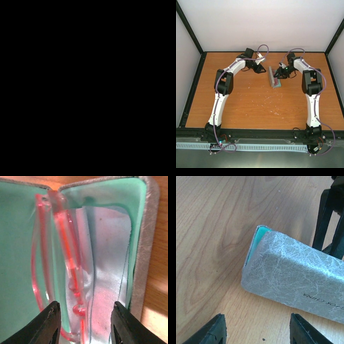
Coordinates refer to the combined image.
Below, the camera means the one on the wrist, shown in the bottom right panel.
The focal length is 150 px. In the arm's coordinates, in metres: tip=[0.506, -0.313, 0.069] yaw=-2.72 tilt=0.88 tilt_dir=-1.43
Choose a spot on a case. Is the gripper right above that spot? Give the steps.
Case: pixel (307, 285)
Going straight down, the gripper lands at: (239, 326)
Error right in the picture ≈ 0.032 m
Error up in the picture ≈ 0.024 m
Picture right, in the arm's axes = (cos(yaw), sin(yaw)) = (cos(-2.72), sin(-2.72)) = (-0.912, -0.409)
Picture up, in the arm's axes = (-sin(yaw), cos(yaw)) = (0.409, -0.912)
Move = error right * picture right + error up * picture up = 0.032 * (-0.912, -0.409) + 0.024 * (0.409, -0.912) = (-0.019, -0.035) m
Target = tip + move = (0.506, -0.313) + (-0.019, -0.035) = (0.487, -0.348) m
Distance to move = sqrt((-0.019)^2 + (-0.035)^2) = 0.040 m
Lined up (within 0.02 m)? 0.040 >= 0.02, so no
